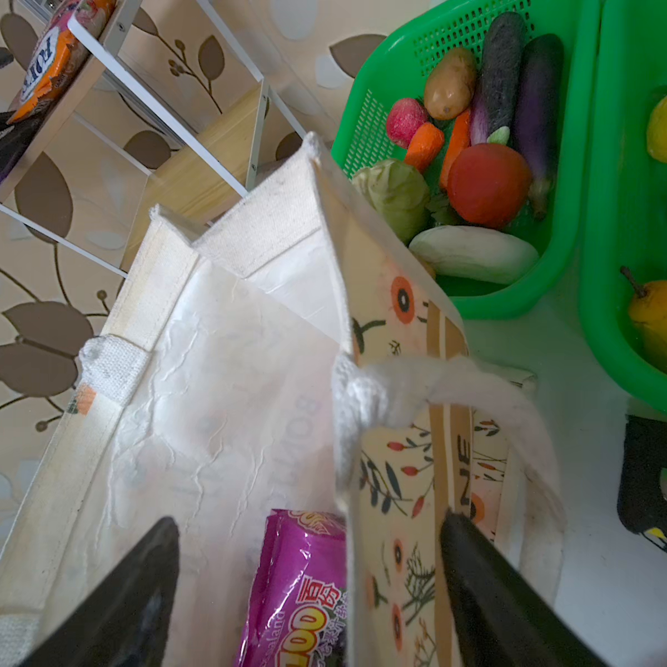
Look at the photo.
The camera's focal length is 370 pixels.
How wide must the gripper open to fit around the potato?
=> 5.4 centimeters.
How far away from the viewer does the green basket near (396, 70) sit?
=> 49.2 centimeters.
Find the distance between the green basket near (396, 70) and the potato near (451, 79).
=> 9.9 centimeters.
